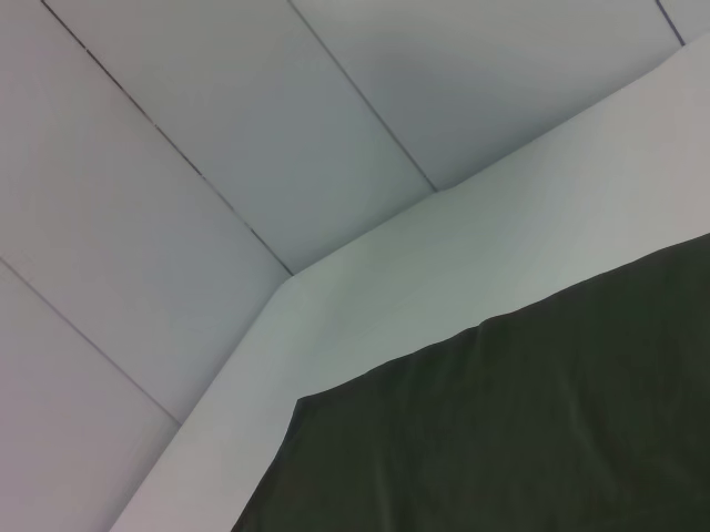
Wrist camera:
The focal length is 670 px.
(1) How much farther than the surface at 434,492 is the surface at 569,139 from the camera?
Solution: 0.373 metres
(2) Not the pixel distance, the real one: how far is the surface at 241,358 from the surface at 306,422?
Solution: 0.398 metres
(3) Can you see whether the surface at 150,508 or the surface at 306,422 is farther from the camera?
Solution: the surface at 150,508
